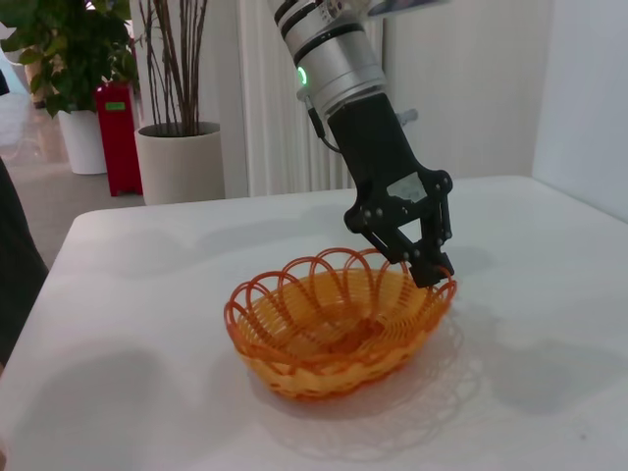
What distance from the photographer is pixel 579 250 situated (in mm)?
552

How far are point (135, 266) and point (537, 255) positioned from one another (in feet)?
1.20

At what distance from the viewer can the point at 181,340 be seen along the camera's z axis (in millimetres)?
418

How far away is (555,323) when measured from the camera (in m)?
0.43

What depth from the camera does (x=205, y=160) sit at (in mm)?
2250

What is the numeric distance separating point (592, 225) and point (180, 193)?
1876mm

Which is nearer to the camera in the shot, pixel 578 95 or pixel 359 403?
pixel 359 403

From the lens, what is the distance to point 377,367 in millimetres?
345

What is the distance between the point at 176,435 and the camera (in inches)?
12.80

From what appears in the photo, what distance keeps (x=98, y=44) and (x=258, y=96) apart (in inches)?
73.51

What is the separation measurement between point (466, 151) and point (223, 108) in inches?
39.41

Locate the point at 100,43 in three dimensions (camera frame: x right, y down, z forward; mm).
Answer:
(-1180, -1039, 3223)

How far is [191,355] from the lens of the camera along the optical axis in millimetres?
400

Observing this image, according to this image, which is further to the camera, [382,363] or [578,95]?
[578,95]

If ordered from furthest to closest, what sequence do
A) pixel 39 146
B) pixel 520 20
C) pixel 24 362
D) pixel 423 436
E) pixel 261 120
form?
pixel 39 146, pixel 261 120, pixel 520 20, pixel 24 362, pixel 423 436

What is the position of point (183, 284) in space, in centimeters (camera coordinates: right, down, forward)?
(-11.6, 4.0, 50.5)

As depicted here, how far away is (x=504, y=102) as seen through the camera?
1103mm

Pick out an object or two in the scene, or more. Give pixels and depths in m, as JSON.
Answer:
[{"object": "red bin", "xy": [119, 132], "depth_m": 3.190}]
